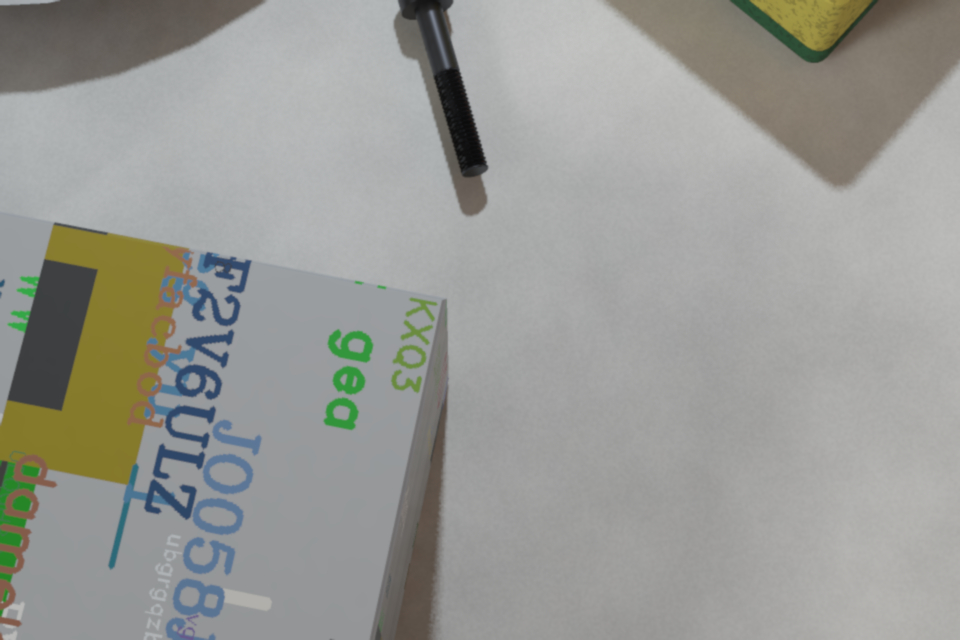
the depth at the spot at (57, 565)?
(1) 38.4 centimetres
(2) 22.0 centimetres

1

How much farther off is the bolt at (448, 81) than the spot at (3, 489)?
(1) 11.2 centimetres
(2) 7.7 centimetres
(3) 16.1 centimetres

2

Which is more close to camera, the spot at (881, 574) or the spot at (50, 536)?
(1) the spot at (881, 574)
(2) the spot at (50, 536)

2

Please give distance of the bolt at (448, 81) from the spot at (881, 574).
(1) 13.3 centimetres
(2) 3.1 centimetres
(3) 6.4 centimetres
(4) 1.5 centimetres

1

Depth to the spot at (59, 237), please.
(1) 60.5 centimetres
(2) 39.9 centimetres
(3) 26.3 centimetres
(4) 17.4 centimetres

2

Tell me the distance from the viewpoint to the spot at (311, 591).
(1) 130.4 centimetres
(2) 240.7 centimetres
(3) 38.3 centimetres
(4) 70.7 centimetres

3

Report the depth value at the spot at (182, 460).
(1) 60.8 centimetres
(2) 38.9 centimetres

2

